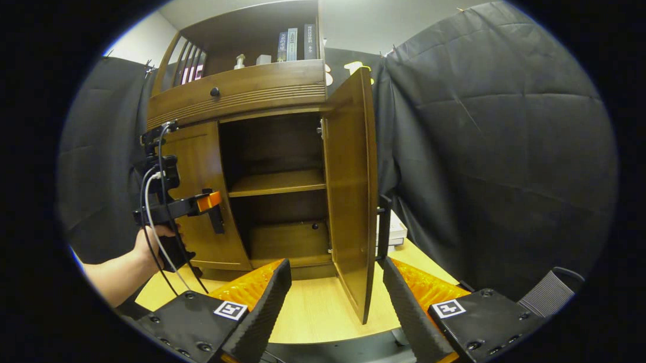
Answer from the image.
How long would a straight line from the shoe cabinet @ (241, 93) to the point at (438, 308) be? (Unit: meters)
About 0.533 m

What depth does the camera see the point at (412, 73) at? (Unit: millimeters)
About 988 mm

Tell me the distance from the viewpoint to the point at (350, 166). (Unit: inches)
About 10.3 in

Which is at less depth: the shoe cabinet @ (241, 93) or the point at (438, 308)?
The point at (438, 308)

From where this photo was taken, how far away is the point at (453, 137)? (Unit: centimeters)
About 83.2 cm

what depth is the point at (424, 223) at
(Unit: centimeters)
About 109.9 cm

